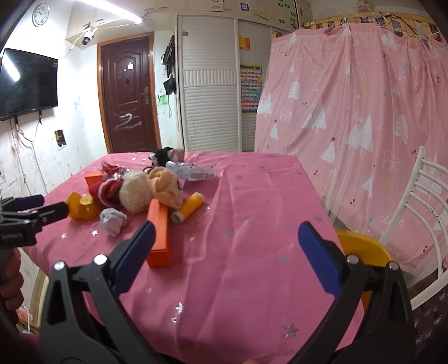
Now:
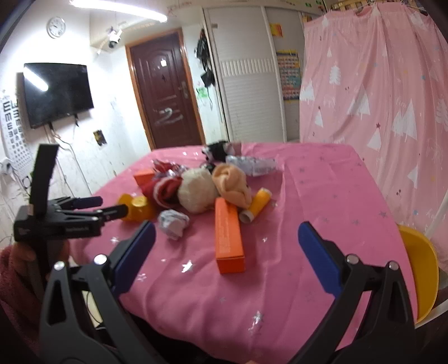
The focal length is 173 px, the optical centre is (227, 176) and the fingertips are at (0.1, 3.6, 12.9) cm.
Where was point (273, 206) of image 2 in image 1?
[205, 209]
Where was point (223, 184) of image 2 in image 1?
[155, 185]
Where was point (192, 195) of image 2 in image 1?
[130, 195]
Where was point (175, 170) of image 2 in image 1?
[120, 173]
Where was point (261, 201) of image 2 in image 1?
[193, 203]
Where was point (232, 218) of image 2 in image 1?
[162, 217]
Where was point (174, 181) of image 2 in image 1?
[116, 182]
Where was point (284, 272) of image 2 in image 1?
[207, 269]
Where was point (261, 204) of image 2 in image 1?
[193, 206]
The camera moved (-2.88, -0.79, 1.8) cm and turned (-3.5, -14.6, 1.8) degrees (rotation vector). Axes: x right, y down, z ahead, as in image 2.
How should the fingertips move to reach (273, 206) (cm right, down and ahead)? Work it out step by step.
In image 1: (205, 209)
Lens distortion: too large to triangulate
Depth by eye: about 21.1 cm
Right of the camera: about 5.9 cm
Down from the camera: about 3.8 cm
From the fingertips = (right, down, depth) - fingertips = (5.9, 3.8, 21.1) - (0.1, 3.6, 12.9) = (5.8, 0.2, 8.2) cm
Between the fingers? no
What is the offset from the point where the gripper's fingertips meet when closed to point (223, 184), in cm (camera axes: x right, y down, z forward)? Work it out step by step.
In image 1: (155, 185)
Lens distortion: too large to triangulate
Depth by eye: about 18.0 cm
Right of the camera = (x - centre x) * depth / focal length = (223 - 227) * 18.0 / 173 = -0.4 cm
Down from the camera = (y - centre y) * depth / focal length = (184 - 176) * 18.0 / 173 = 0.8 cm
From the fingertips = (right, down, depth) - fingertips = (-0.4, 0.8, 18.0) - (0.1, 3.6, 12.9) = (-0.5, -2.8, 5.1) cm
Between the fingers? no
